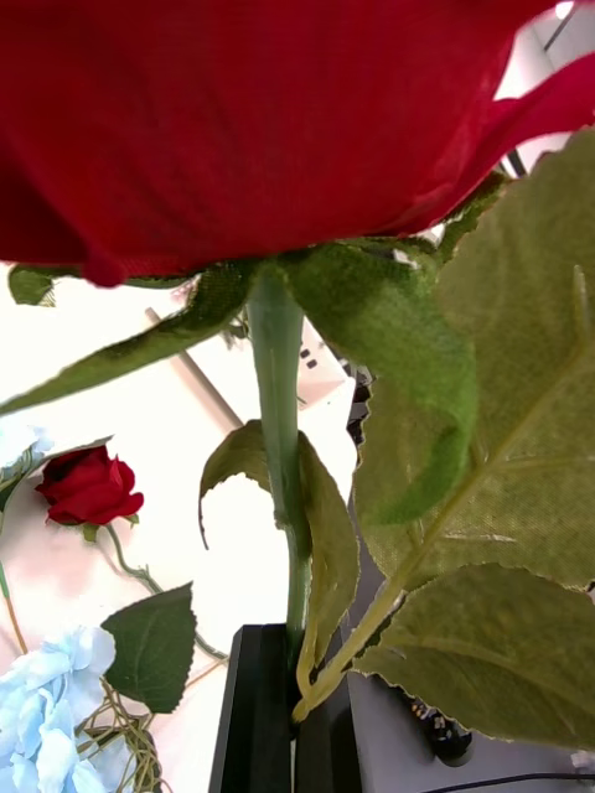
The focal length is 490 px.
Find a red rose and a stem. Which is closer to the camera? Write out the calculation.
Red rose: at (83, 486), depth: about 42.0 cm
Stem: at (143, 574), depth: about 48.8 cm
Compare the depths: 42.0 < 48.8
Answer: red rose
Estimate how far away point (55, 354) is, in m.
0.531
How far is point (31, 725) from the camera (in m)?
0.305
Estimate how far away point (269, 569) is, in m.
0.661
